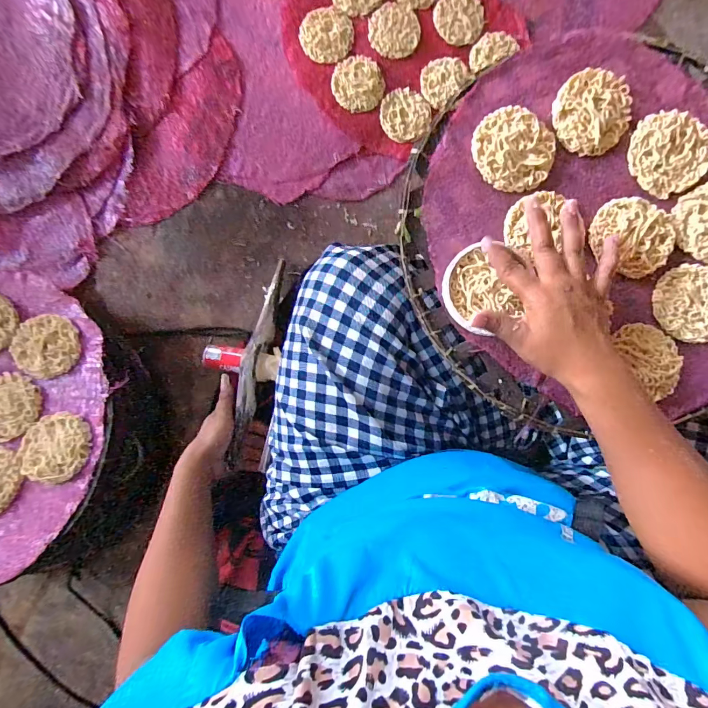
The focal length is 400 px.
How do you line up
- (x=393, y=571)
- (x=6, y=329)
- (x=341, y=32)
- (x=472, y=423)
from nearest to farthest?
(x=393, y=571) → (x=472, y=423) → (x=6, y=329) → (x=341, y=32)

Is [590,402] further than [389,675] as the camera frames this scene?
Yes

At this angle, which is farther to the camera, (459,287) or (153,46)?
(153,46)

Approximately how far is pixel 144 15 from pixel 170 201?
24.6 cm

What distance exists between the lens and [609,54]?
0.37 metres

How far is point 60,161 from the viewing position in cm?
61.5

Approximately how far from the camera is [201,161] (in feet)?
2.02

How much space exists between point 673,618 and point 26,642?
0.73 metres

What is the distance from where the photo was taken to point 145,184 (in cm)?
62.3

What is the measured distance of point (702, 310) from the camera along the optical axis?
34.9cm

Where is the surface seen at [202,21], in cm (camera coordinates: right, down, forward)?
(-21.2, -47.2, 61.0)

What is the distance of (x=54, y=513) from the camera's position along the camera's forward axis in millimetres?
459

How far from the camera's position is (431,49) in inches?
23.75

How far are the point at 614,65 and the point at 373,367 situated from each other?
0.38 meters

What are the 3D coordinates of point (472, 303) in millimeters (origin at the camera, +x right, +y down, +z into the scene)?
(112, -46, 363)

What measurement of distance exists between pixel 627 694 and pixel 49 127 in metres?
0.84

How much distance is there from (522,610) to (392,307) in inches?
10.73

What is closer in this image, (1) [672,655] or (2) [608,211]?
(1) [672,655]

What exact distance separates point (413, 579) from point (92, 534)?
17.59 inches

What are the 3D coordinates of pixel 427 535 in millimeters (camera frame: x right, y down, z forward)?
(53, 129, 270)

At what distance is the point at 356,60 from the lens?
0.59 metres

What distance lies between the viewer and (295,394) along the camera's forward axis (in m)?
0.42

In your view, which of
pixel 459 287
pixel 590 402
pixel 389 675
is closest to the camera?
pixel 389 675
